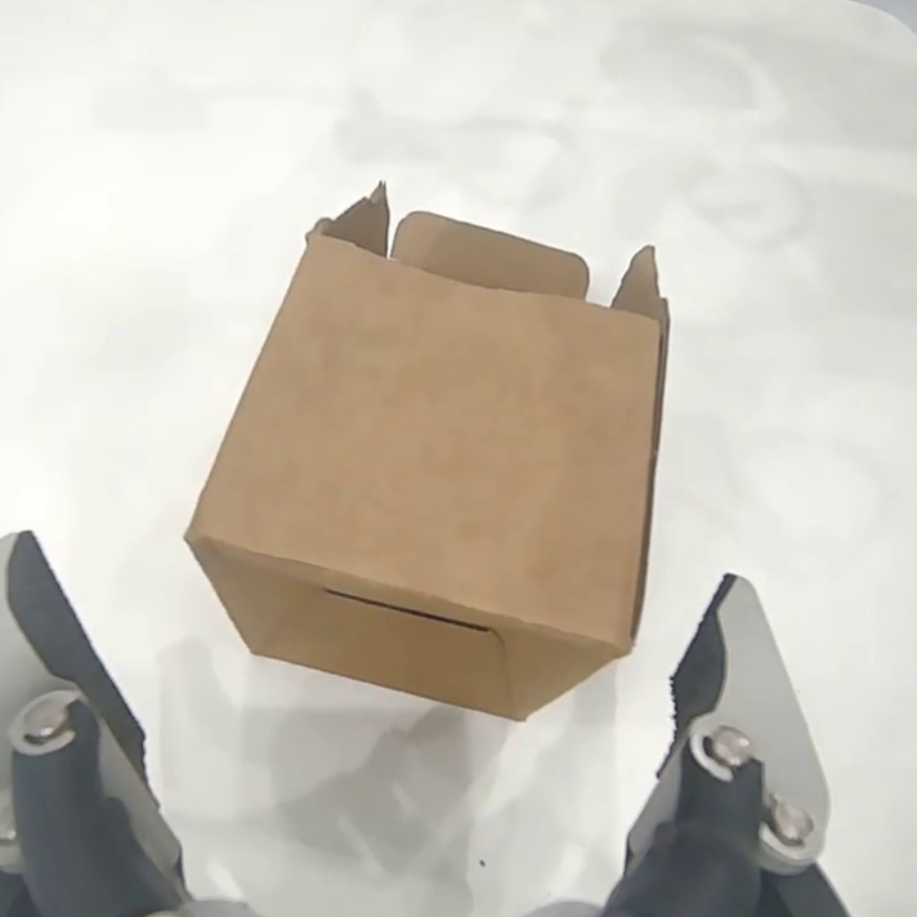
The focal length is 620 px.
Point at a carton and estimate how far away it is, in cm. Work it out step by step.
Pixel: (438, 492)
Opposite edges: (240, 402), (652, 502)
Apparent size = sqrt((652 - 240)^2 + (502 - 402)^2) = 424 px
Real size: about 7.9 cm
Distance = focal length * real size / apparent size = 620 * 7.9 / 424 = 11.6 cm
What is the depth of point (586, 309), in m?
0.133
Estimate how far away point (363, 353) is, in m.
0.124
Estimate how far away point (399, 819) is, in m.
0.163
